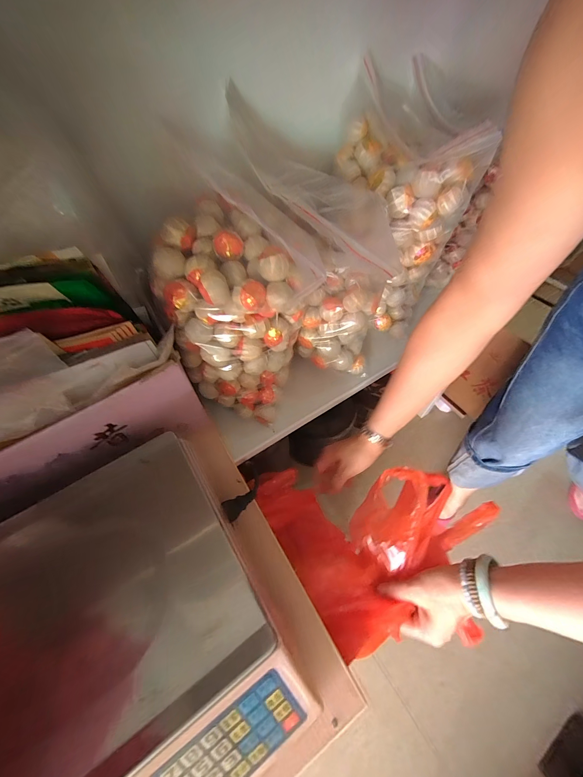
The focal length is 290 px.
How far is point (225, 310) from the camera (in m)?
0.33
